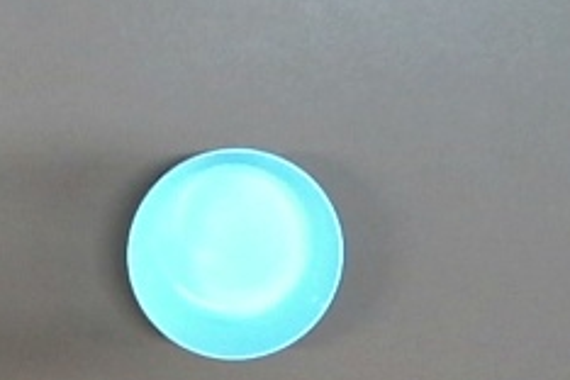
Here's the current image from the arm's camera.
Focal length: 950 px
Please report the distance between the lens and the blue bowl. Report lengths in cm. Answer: The depth is 56.6 cm.
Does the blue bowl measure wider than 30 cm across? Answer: No
